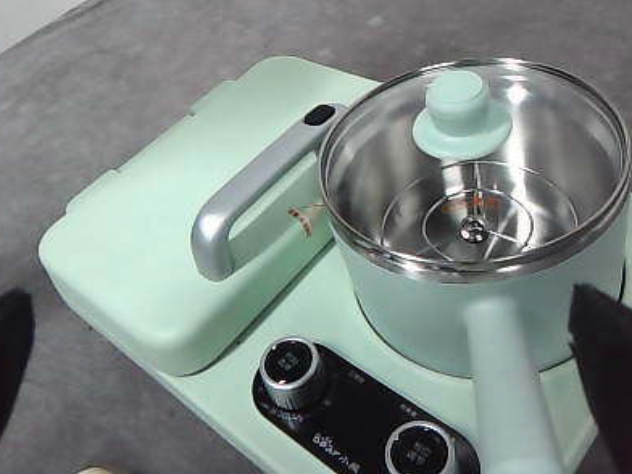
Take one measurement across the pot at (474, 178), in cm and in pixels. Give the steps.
Physical size ≈ 17.3 cm
Edge pixels: (389, 343), (589, 86)
Apparent size = √((589 - 389)² + (343 - 86)²) = 326 px
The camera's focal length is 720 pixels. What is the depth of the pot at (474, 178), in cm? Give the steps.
Distance from the camera = focal length × physical size / apparent size = 720 × 17.3 / 326 = 38.2 cm
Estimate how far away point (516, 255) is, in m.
0.32
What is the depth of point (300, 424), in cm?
37.8
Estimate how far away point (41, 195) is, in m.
0.68
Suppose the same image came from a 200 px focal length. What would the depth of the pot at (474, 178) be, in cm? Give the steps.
Distance from the camera = focal length × physical size / apparent size = 200 × 17.3 / 326 = 10.6 cm
